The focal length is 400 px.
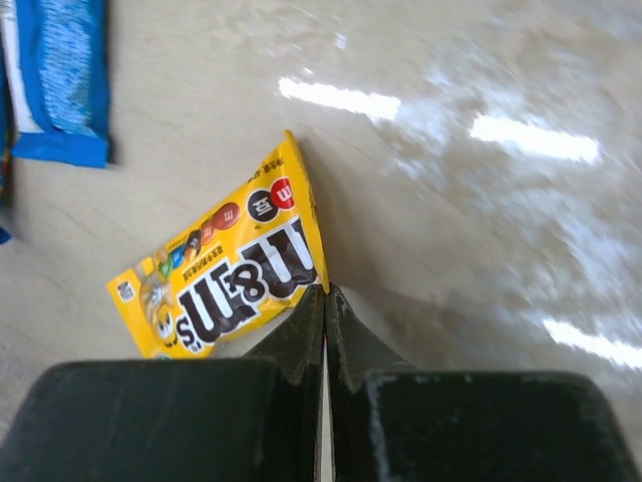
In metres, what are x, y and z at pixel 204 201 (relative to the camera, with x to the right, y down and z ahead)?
(-0.058, -0.021, 0.184)

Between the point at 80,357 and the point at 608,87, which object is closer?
the point at 608,87

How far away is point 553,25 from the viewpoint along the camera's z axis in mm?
127

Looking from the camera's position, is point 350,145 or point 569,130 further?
point 350,145

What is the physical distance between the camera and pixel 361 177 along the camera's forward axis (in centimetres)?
15.7

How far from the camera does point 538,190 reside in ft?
0.450

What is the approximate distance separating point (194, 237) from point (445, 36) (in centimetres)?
12.6

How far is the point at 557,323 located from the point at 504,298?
2.0 centimetres

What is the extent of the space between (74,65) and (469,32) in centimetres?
17.0

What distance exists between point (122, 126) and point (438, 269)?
16.4 centimetres

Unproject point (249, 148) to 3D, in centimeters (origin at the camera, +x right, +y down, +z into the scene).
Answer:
(-3.5, -4.3, 17.2)

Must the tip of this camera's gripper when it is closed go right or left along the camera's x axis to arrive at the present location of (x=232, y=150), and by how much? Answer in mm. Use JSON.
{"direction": "left", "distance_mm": 42}

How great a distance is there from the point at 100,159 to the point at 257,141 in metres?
0.082

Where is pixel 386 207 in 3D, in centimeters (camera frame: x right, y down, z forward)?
(2.3, -1.6, 15.6)

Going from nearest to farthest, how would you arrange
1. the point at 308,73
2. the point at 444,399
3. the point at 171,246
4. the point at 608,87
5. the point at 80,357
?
1. the point at 444,399
2. the point at 608,87
3. the point at 308,73
4. the point at 171,246
5. the point at 80,357

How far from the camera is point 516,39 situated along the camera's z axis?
0.432 feet

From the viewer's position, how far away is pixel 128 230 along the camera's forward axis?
20.3cm

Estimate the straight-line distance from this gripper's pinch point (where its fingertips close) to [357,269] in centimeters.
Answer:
2.2

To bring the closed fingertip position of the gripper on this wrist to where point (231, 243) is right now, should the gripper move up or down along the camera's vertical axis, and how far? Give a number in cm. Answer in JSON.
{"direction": "up", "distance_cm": 1.9}

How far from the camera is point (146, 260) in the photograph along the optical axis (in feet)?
0.626

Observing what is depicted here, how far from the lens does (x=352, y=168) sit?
0.158 metres

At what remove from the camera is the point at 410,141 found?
0.488 feet

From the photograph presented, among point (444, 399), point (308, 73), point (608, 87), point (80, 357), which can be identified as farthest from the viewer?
point (80, 357)

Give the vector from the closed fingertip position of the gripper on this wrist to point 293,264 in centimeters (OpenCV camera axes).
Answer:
(-1.2, -1.1, 0.2)

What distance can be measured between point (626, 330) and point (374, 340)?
0.103m

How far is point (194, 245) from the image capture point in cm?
17.0

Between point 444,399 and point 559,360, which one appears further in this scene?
point 559,360
